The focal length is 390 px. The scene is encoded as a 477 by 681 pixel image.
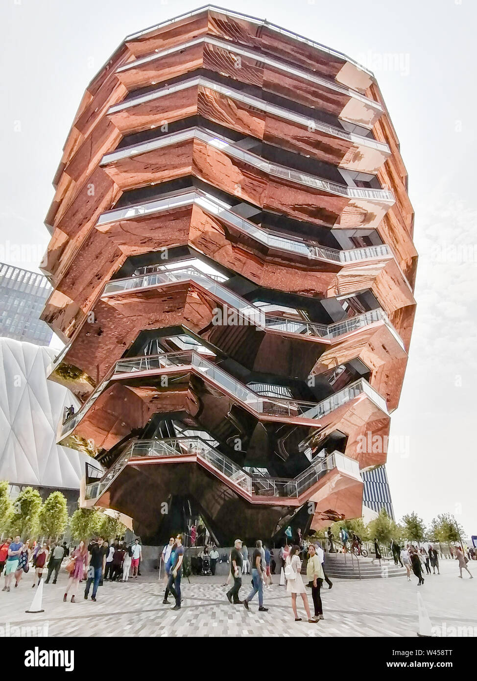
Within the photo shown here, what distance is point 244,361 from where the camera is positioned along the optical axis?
73.5 feet

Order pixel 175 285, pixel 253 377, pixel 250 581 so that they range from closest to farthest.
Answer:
pixel 250 581, pixel 175 285, pixel 253 377

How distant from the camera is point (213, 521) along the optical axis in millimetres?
18484

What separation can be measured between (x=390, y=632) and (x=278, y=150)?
24667mm

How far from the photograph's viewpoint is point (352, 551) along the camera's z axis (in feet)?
71.5

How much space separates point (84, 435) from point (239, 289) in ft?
41.0

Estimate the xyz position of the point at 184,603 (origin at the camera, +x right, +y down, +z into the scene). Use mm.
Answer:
(-1372, 6676, 9992)

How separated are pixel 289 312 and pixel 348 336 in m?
6.61

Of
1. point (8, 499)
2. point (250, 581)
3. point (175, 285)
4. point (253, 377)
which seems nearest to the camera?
point (250, 581)

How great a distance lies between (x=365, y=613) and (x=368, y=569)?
10.7 m

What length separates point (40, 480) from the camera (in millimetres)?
53312

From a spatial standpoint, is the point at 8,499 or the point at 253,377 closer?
the point at 253,377

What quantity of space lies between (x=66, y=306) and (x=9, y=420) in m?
36.8

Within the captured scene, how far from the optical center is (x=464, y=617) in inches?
332

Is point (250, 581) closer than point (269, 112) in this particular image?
Yes

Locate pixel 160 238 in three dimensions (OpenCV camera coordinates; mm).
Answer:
(-4247, -5525, 21422)

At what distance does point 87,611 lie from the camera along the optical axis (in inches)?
346

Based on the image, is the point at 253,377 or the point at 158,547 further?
the point at 253,377

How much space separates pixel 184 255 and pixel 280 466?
13517 millimetres

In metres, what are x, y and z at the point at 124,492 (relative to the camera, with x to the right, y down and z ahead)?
(-5.31, 7.06, 18.30)

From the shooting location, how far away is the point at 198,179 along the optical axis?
22.6 m

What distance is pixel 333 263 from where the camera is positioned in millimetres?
21609
